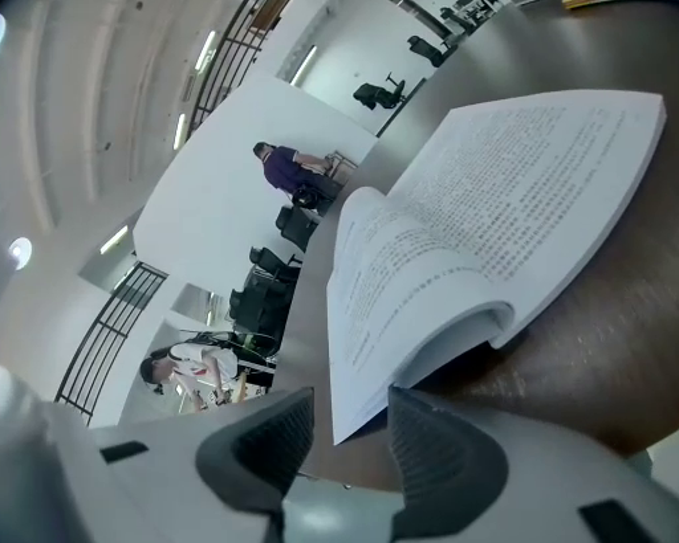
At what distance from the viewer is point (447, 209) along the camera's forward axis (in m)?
0.16

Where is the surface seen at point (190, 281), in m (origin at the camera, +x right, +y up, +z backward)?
(-2.995, -0.143, -3.509)

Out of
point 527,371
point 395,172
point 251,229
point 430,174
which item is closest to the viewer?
point 527,371

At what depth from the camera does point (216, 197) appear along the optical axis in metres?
2.60

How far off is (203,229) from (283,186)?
189.7cm

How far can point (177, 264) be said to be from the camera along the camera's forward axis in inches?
128.99

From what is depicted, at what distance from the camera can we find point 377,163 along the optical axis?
0.48 meters

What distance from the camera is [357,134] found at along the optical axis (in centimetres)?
213.4

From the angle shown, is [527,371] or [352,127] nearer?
[527,371]

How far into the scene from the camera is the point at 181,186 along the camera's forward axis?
8.067 ft

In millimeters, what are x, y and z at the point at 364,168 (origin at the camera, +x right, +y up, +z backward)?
(73, 317, -582)

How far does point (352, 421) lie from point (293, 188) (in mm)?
2059

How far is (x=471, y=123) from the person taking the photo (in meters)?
0.18

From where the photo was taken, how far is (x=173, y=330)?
3140 millimetres

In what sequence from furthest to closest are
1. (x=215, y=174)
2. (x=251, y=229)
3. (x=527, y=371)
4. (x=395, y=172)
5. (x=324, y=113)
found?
1. (x=251, y=229)
2. (x=215, y=174)
3. (x=324, y=113)
4. (x=395, y=172)
5. (x=527, y=371)

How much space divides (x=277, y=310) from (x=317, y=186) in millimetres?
1525

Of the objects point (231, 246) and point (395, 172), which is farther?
point (231, 246)

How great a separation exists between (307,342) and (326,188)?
184.4 centimetres

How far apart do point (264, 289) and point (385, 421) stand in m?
2.88

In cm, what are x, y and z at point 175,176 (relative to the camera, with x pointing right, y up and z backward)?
(-239.4, 144.0, -237.0)

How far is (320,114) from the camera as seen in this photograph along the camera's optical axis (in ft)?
6.62

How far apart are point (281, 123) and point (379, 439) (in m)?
2.79

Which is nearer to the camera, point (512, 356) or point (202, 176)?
point (512, 356)
